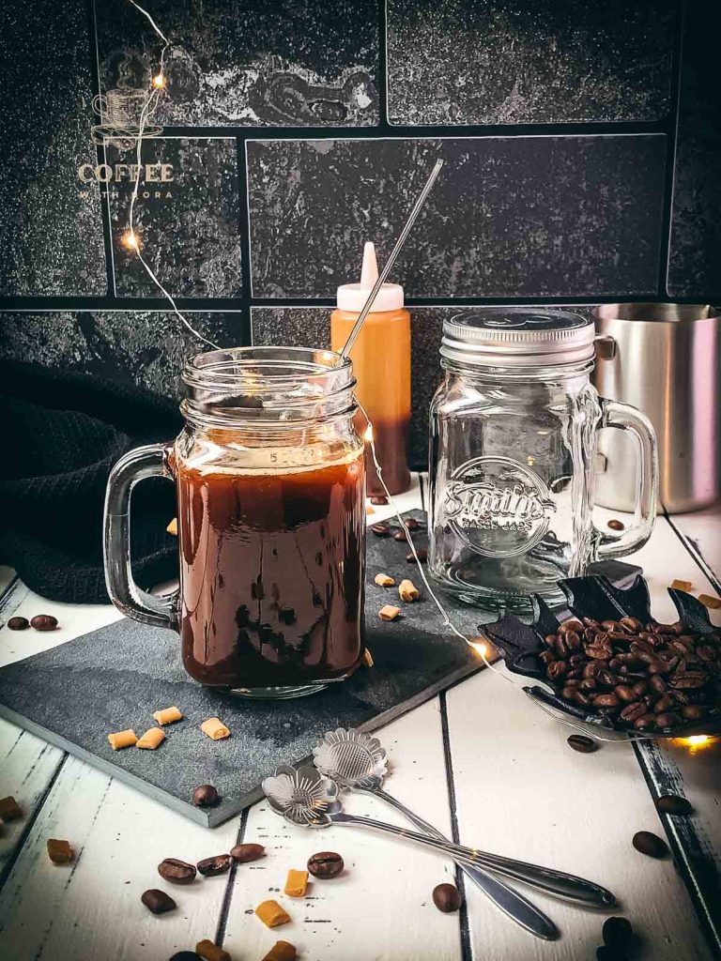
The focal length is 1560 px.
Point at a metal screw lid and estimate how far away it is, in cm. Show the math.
Pixel: (517, 337)
Edge pixels: (444, 337), (592, 337)
Span in the image = 592 - 444 = 148 px
True span ≈ 6.6 cm
Depth = focal length * true span / span in the image = 1560 * 6.6 / 148 = 69.6 cm
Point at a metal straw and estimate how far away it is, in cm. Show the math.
Pixel: (391, 258)
Edge pixels: (343, 357), (440, 160)
Span in the image = sqrt((440 - 343)^2 + (357 - 160)^2) = 220 px
True span ≈ 9.3 cm
Depth = focal length * true span / span in the image = 1560 * 9.3 / 220 = 65.9 cm
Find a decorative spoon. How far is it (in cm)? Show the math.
Pixel: (328, 810)
Edge pixels: (262, 785), (613, 903)
Span in the image = sqrt((613 - 262)^2 + (903 - 785)^2) = 370 px
True span ≈ 13.6 cm
Depth = focal length * true span / span in the image = 1560 * 13.6 / 370 = 57.3 cm
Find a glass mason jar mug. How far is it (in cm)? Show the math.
Pixel: (257, 523)
Edge pixels: (254, 695), (261, 347)
Span in the image = sqrt((261 - 254)^2 + (695 - 347)^2) = 348 px
True span ≈ 14.0 cm
Depth = focal length * true span / span in the image = 1560 * 14.0 / 348 = 62.8 cm
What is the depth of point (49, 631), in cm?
71.8
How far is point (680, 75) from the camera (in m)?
0.875
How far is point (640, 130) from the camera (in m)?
0.888
